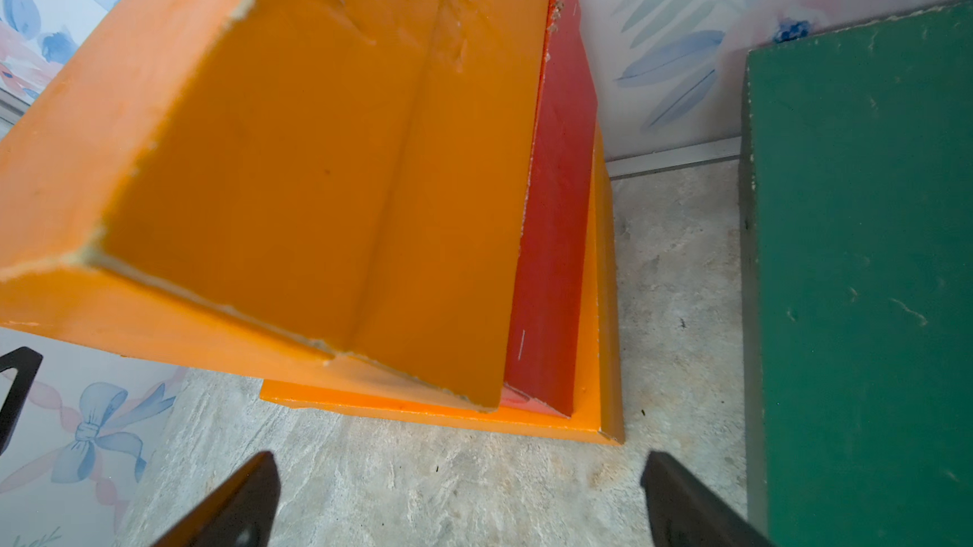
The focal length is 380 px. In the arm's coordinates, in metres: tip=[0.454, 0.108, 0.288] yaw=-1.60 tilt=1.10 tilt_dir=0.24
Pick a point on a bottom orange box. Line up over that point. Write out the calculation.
Bottom orange box: pixel (596, 421)
Going straight down, the gripper lands at: (629, 507)
Gap right in the image ≈ 0.006 m (measured parallel to the ground, though from here the point appears left of the landing spot)
Gap up in the image ≈ 0.037 m
Image right, in the arm's axes = (cos(yaw), sin(yaw)) = (cos(-1.60), sin(-1.60)) = (-0.029, -1.000)
Image up, in the arm's axes = (-sin(yaw), cos(yaw)) = (1.000, -0.029)
Move = gap right × image right + gap up × image up = 0.006 × (-0.029, -1.000) + 0.037 × (1.000, -0.029) = (0.037, -0.007) m
Goal = tip + move = (0.454, 0.108) + (0.037, -0.007) = (0.491, 0.101) m
Length of the move = √(0.037² + (-0.007)²) = 0.038 m
Lined up before moving (within 0.02 m)? 0.038 ≥ 0.02, so no
